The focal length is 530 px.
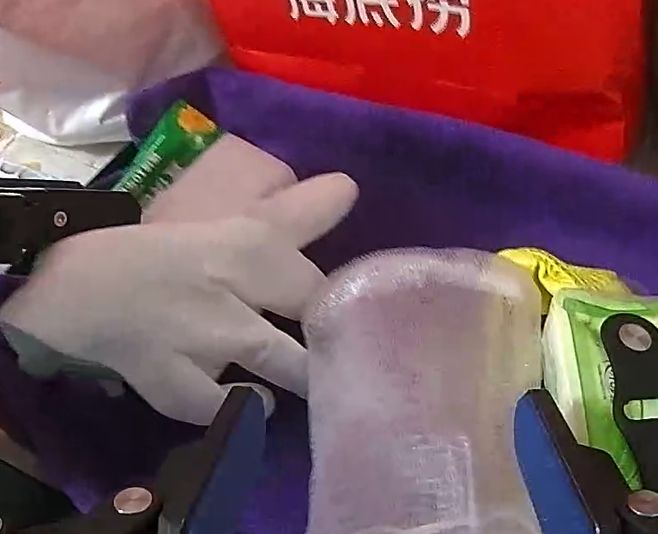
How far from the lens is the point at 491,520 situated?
0.364 feet

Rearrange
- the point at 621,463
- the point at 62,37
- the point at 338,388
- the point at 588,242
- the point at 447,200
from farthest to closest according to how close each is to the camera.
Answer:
the point at 62,37 > the point at 447,200 > the point at 588,242 > the point at 338,388 > the point at 621,463

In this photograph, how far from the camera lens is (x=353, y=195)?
212mm

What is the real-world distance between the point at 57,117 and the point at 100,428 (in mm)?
216

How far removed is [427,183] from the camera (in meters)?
0.239

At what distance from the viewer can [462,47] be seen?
0.199 m

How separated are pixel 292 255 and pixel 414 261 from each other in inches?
1.62

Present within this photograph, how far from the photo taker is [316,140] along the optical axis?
10.59 inches

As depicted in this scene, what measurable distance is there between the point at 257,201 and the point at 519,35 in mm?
123

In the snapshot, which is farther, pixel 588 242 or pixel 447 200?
pixel 447 200

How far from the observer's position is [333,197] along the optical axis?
0.204 meters

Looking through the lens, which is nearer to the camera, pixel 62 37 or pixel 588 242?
pixel 588 242

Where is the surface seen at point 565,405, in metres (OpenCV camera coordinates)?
(0.060, 0.036, 0.123)

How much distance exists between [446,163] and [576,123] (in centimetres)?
6.1

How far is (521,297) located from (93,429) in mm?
178

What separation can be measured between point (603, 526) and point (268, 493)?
0.133 meters

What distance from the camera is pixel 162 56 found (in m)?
0.299

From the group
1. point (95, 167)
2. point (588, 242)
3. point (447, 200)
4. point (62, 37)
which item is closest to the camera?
point (588, 242)

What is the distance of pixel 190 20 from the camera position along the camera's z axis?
0.298 metres

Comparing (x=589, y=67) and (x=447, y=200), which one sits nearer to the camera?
(x=589, y=67)

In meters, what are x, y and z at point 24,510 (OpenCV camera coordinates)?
(-0.121, 0.093, 0.165)

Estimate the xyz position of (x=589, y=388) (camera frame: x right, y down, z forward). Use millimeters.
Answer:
(66, 32, 121)

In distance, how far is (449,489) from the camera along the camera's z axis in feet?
0.390
